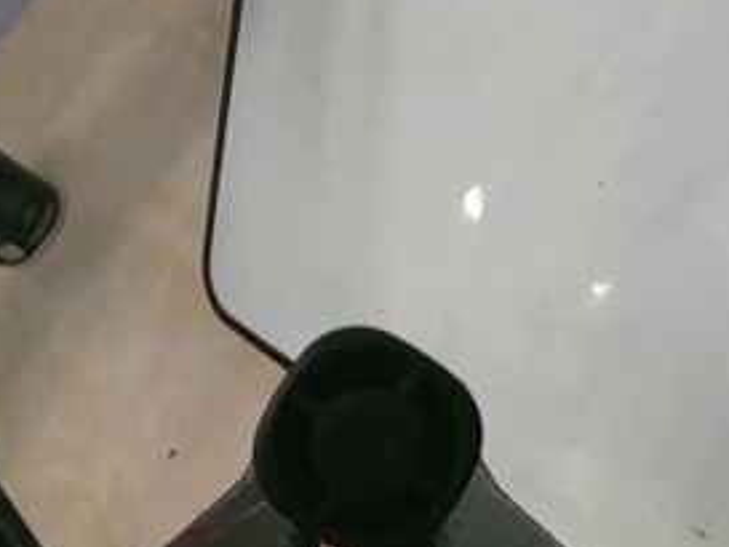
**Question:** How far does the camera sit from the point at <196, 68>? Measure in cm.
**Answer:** About 60.9 cm

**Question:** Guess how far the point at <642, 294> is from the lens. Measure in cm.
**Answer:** About 30.3 cm

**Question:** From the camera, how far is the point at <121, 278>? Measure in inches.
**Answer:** About 22.3 in

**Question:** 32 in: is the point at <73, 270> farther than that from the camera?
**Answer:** Nope

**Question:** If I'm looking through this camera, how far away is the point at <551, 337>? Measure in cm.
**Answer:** About 33.0 cm

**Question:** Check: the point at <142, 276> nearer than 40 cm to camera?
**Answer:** Nope

